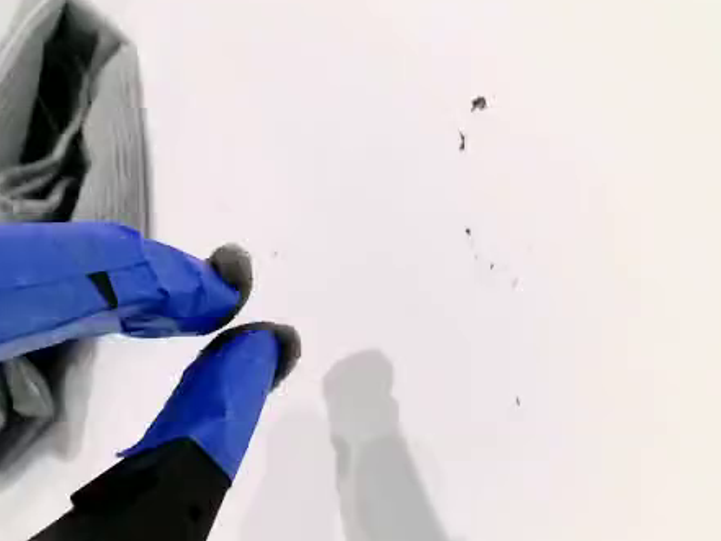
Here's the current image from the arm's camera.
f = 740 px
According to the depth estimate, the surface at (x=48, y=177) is 30.7 cm from the camera.
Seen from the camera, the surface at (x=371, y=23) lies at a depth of 19.6 cm.
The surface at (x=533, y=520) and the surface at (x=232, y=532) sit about 8.4 cm from each other.
